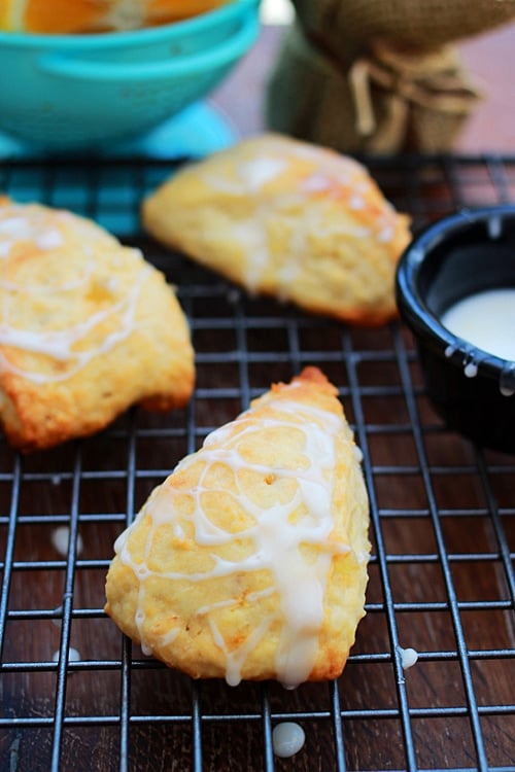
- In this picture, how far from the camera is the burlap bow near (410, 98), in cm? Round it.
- 64 cm
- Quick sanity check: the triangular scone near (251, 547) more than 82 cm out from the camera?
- Nope
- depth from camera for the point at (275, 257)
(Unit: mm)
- 578 mm
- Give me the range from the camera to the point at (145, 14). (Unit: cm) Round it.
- 59 cm
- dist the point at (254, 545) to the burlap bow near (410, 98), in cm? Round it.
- 27 cm
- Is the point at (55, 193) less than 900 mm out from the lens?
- Yep
